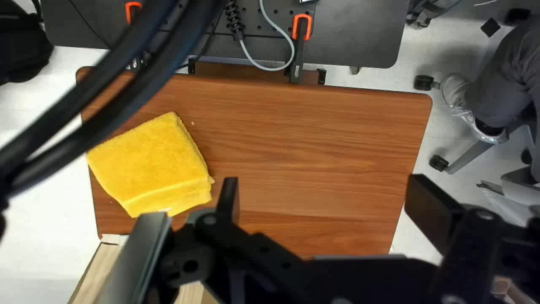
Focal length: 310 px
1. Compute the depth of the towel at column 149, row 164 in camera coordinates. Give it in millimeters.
approx. 521 mm
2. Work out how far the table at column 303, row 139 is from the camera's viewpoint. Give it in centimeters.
approx. 54 cm
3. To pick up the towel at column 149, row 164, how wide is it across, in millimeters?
approx. 178 mm
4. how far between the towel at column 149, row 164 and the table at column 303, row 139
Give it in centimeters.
approx. 27 cm
